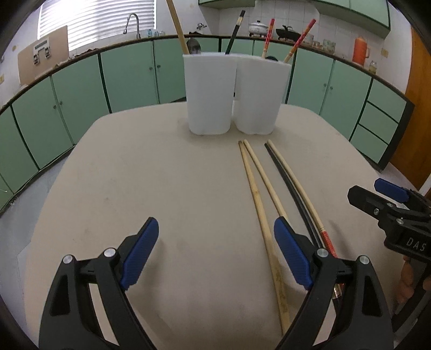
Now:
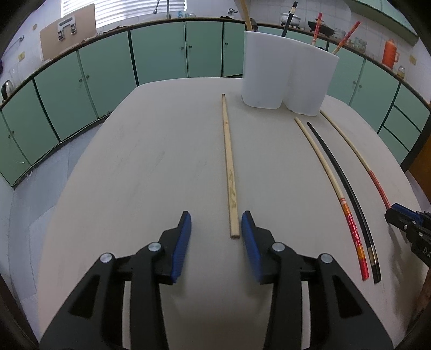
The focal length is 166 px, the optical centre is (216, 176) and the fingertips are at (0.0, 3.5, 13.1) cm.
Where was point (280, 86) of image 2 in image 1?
[226, 108]
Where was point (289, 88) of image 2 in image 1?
[237, 108]
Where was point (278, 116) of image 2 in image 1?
[225, 141]
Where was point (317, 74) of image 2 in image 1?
[266, 88]
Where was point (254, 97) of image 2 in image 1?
[199, 124]
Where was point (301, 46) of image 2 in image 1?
[245, 61]
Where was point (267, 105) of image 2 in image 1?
[214, 130]
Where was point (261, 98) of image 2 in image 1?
[206, 124]
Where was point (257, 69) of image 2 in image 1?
[199, 94]
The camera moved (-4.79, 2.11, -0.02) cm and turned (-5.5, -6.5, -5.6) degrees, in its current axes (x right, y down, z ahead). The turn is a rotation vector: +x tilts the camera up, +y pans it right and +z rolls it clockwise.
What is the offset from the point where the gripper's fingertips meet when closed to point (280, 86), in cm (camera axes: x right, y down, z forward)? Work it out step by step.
Match in image 1: (226, 108)
Lens distortion: too large to triangulate
Estimated depth: about 21.2 cm
Right of the camera: about 9.8 cm
Down from the camera: about -13.9 cm
From the fingertips = (right, down, depth) - fingertips = (9.8, -13.9, 21.2) - (0.0, 3.5, 13.1) = (9.8, -17.4, 8.1) cm
Between the fingers? no
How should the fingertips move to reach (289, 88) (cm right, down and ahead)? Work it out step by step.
Match in image 1: (237, 108)
Lens distortion: too large to triangulate
Estimated depth: about 22.1 cm
Right of the camera: about 11.7 cm
Down from the camera: about -14.2 cm
From the fingertips = (right, down, depth) - fingertips = (11.7, -14.2, 22.1) - (0.0, 3.5, 13.1) = (11.7, -17.7, 9.0) cm
Between the fingers? no
